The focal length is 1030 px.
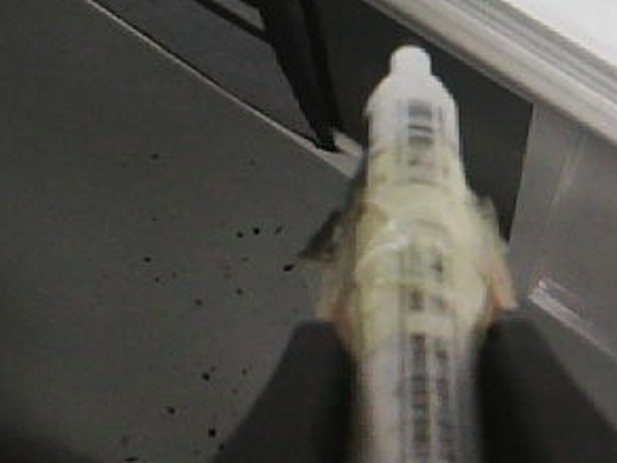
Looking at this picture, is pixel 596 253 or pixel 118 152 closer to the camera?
pixel 596 253

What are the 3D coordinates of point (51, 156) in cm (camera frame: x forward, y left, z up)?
(121.6, 29.1, 8.7)

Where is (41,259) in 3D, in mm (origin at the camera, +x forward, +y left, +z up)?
(1188, 292, -28)

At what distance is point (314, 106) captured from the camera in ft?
1.975

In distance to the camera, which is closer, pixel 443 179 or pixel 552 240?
pixel 443 179

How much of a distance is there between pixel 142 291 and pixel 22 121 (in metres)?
0.257

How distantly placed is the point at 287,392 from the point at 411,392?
1.3 cm

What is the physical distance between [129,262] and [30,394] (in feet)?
0.544

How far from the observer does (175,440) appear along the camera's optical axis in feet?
3.646

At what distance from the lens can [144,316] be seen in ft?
3.774

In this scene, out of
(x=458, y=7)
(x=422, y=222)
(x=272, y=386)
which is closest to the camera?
(x=272, y=386)

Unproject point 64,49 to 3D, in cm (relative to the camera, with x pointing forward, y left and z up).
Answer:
(124.6, 28.8, 21.7)

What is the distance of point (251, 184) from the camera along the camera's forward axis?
116.5 centimetres

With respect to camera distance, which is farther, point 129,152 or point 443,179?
point 129,152

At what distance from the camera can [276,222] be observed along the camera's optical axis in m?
1.149

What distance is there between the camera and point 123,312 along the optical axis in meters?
1.156

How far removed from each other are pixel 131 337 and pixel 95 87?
298mm

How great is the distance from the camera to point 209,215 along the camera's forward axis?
1.165 meters

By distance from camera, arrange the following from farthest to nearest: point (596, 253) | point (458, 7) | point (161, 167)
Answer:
point (161, 167), point (596, 253), point (458, 7)

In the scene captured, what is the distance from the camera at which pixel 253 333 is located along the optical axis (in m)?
1.124

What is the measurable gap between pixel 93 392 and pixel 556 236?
731 millimetres

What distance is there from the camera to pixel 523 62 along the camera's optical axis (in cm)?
26.7

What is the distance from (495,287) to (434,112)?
0.108 feet
